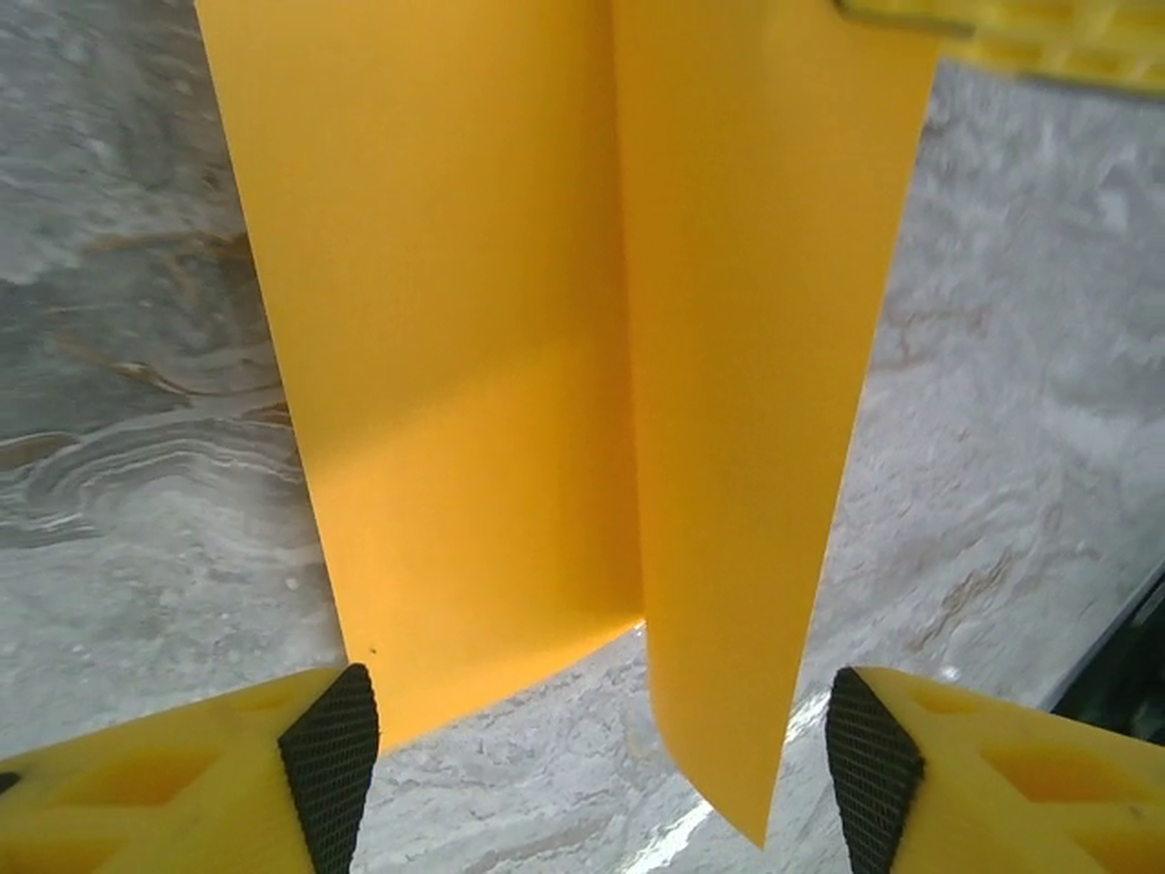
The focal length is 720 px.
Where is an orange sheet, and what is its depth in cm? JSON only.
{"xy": [572, 241], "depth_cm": 17.6}
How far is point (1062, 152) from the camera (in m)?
0.33
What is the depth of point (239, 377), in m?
0.15
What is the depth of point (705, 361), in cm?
15.4
